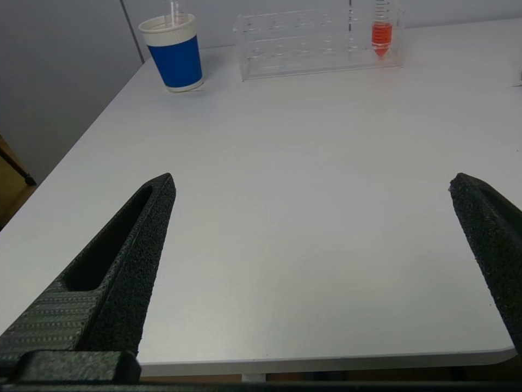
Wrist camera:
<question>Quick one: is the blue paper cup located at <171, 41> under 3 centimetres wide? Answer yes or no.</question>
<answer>no</answer>
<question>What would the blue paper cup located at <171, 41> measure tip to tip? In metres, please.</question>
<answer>0.094 metres</answer>
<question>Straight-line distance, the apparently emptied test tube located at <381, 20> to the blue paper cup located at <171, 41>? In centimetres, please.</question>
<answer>29.8 centimetres</answer>
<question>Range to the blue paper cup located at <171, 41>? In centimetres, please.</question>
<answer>47.7 centimetres</answer>
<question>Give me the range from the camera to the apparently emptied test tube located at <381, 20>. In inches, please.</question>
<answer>19.7 inches</answer>
